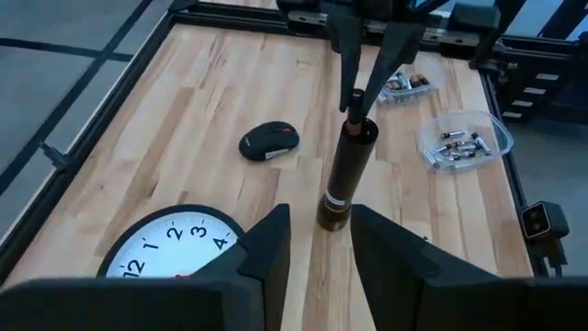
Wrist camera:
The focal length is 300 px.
how far to the mouse located at (268, 141) from the fingertips
Roughly is fine. Write numbers in words.
Forty-two centimetres
